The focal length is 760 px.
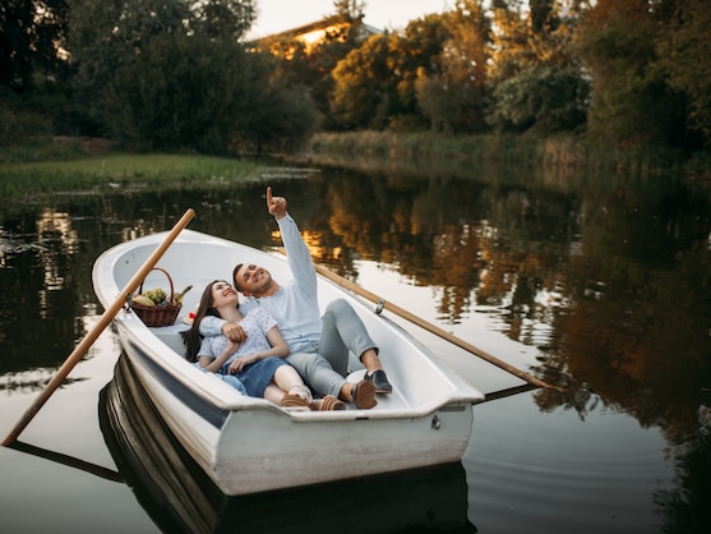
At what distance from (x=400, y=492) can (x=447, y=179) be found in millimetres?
21887

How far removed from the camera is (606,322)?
6521mm

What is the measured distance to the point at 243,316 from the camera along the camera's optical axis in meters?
4.46

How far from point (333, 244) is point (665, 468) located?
7119mm

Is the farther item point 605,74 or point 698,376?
point 605,74

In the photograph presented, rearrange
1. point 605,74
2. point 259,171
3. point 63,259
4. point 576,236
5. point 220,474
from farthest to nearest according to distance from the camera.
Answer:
point 605,74 > point 259,171 > point 576,236 > point 63,259 > point 220,474

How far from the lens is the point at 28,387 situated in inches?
181

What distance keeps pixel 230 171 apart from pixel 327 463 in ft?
58.6

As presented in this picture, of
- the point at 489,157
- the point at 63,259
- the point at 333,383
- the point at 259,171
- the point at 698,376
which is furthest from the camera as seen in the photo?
the point at 489,157

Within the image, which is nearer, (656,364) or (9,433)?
(9,433)

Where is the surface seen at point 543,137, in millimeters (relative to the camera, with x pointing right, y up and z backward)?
(9129, 6303, -36827)

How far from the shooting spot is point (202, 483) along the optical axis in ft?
11.4

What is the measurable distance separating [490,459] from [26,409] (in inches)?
100

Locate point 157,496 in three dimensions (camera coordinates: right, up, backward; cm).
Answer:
(-88, -102, -340)

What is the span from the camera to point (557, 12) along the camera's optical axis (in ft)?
129

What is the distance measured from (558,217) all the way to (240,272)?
10705 millimetres

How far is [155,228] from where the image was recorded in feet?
36.0

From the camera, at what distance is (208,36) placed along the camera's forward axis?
26.9 meters

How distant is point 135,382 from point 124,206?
943 centimetres

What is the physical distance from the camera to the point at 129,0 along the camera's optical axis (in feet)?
83.4

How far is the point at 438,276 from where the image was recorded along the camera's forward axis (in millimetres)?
8330

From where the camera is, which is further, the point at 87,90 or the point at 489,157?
the point at 489,157

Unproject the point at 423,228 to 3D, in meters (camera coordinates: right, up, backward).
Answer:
(1.12, 0.65, -12.59)
